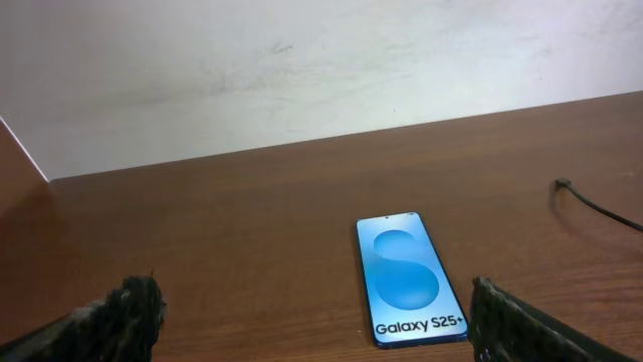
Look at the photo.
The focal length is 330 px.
Looking at this photo, what's the depth of the point at (579,94) (centimetres)?
59.6
Quick one: how much further out is the point at (416,29) than the point at (528,182) (centimetres)?
12.8
distance camera the point at (319,282)
Measure in centimetres.
32.3
